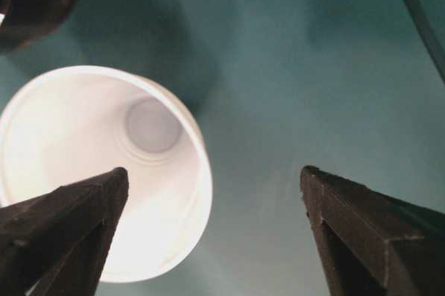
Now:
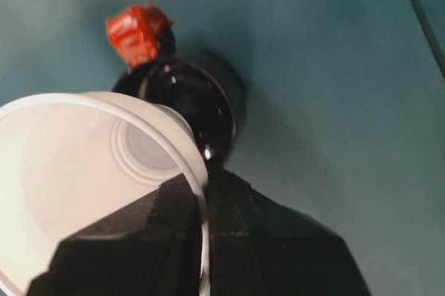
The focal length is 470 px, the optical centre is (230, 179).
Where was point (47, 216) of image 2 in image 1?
out of view
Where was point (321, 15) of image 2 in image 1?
out of view
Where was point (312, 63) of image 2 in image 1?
out of view
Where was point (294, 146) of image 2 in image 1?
[159, 24]
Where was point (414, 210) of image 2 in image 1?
[342, 100]
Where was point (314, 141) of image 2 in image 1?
[185, 12]
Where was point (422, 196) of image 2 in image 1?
[349, 78]
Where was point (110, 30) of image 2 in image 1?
out of view
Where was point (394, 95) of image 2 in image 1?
out of view
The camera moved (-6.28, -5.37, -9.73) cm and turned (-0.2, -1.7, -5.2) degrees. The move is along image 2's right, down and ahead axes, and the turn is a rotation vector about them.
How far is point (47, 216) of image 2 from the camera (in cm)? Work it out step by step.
In image 1: out of view, so can't triangulate
Estimated depth ~ 15.0 cm
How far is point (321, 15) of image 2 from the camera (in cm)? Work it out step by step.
In image 1: out of view, so can't triangulate
Estimated depth ~ 28.5 cm
